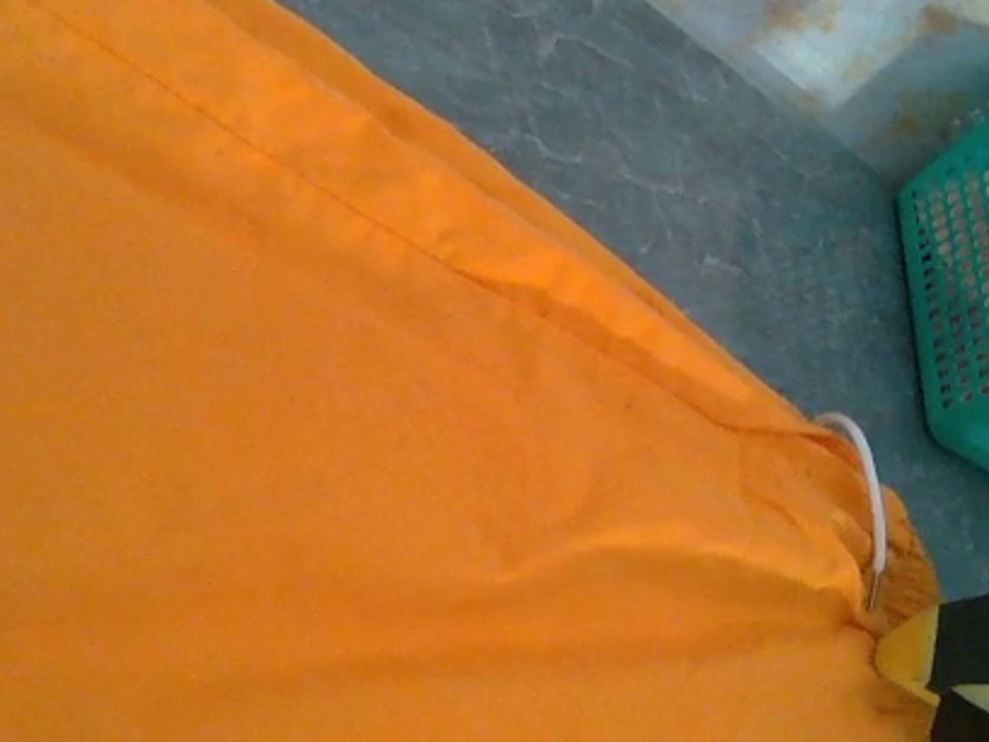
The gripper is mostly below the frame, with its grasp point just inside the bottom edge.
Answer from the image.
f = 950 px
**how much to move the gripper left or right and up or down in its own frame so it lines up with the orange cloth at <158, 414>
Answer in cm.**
The alignment correction needed for the orange cloth at <158, 414> in the gripper's frame is 8.2 centimeters left and 5.0 centimeters down.

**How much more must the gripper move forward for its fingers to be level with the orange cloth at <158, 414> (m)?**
Around 0.165 meters forward.

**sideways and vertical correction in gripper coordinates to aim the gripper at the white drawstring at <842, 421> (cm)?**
Move the gripper 17.7 centimeters right and 13.1 centimeters down.

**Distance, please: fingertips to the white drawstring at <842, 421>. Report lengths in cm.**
38.5 centimeters from the fingertips.

